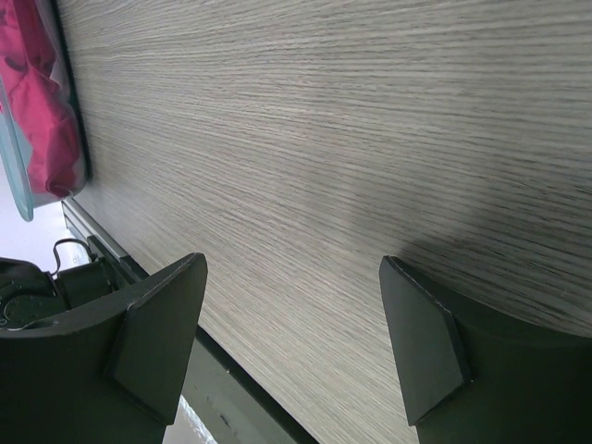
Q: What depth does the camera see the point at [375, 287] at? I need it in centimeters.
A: 16.3 centimeters
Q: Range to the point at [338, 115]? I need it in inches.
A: 6.1 inches
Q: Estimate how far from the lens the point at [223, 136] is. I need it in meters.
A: 0.226 meters
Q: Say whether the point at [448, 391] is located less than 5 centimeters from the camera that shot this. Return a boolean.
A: False
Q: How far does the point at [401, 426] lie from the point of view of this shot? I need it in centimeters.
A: 17.0 centimeters
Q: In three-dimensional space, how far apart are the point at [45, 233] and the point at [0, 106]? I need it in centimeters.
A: 36.8 centimeters
